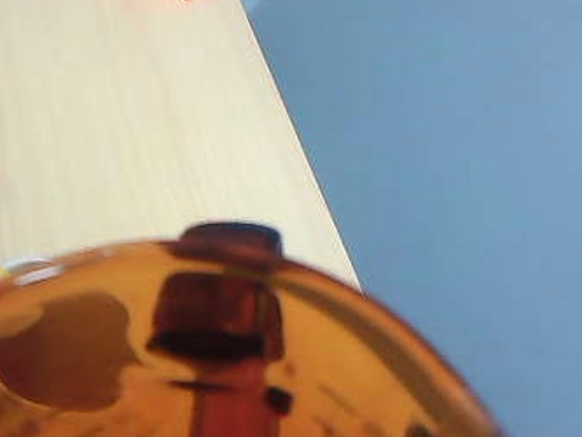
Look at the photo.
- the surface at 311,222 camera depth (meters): 0.7
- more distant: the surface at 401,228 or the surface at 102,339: surface at 401,228
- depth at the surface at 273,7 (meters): 2.6
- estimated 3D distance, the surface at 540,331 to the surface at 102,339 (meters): 1.8
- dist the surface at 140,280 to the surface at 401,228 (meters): 2.0
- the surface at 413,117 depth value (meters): 2.1
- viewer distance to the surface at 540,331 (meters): 1.7
